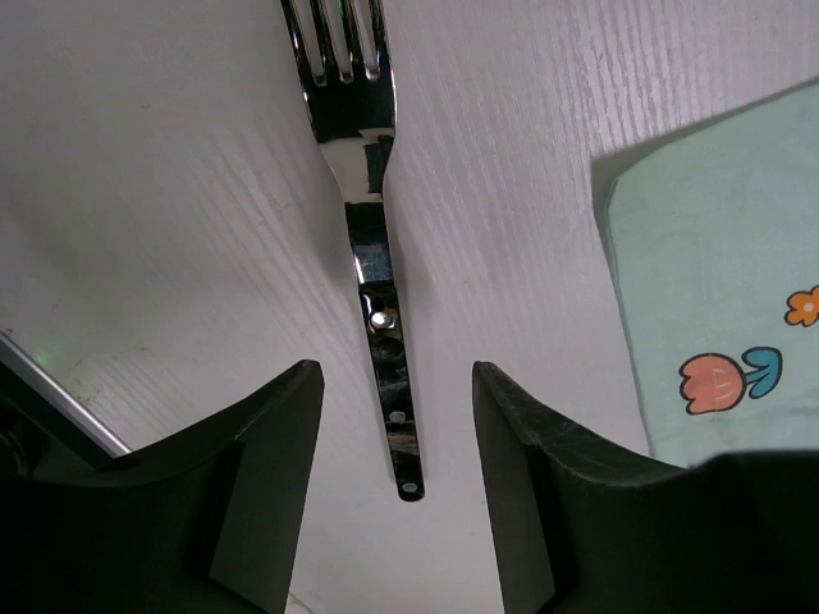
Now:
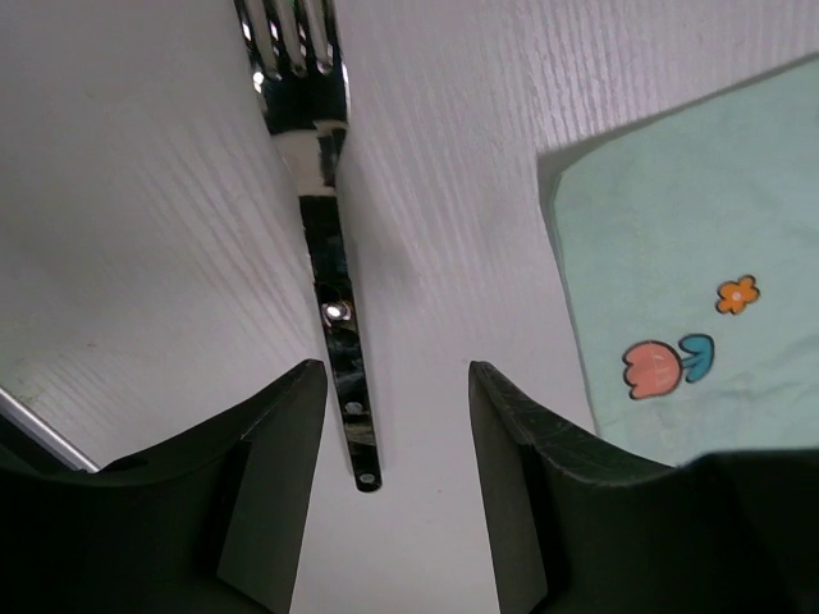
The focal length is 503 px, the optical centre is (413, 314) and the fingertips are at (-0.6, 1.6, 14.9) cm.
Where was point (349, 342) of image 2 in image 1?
[395, 350]
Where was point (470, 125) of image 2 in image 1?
[520, 129]
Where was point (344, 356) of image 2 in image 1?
[389, 364]
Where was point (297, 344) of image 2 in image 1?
[342, 352]
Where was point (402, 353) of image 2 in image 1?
[447, 362]
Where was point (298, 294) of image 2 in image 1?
[344, 302]
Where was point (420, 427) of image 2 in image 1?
[464, 438]
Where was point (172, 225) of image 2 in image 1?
[219, 232]
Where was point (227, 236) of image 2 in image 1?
[273, 243]
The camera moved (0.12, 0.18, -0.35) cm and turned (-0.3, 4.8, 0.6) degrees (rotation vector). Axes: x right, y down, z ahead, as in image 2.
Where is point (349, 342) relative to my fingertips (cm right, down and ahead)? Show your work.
Same point in image 1: (395, 350)
Lens distortion: small
Corrected for the turn = (395, 350) rotated by (0.3, -4.8, -0.6) degrees = (353, 348)
Shift in y = 348 - 342 = 6 px, too small to triangulate
Depth by eye ≈ 17.3 cm
Right of the camera = (x - centre x) × depth / focal length = (349 - 413) × 17.3 / 503 = -2.2 cm
Down from the camera = (y - centre y) × depth / focal length = (342 - 314) × 17.3 / 503 = 1.0 cm
From the fingertips = (right, down, depth) - fingertips = (-2.2, 1.0, 17.3) - (-0.6, 1.6, 14.9) = (-1.6, -0.6, 2.4) cm
Between the fingers? no
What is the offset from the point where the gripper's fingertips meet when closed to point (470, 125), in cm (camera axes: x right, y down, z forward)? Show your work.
Same point in image 1: (520, 129)
Lens distortion: small
Corrected for the turn = (520, 129) rotated by (0.3, -4.8, -0.6) degrees = (475, 128)
Shift in x = 475 - 470 = 5 px, too small to triangulate
Depth by eye ≈ 14.5 cm
Right of the camera = (x - centre x) × depth / focal length = (470 - 413) × 14.5 / 503 = 1.6 cm
Down from the camera = (y - centre y) × depth / focal length = (125 - 314) × 14.5 / 503 = -5.4 cm
From the fingertips = (right, down, depth) - fingertips = (1.6, -5.4, 14.5) - (-0.6, 1.6, 14.9) = (2.2, -7.0, -0.4) cm
Between the fingers? no
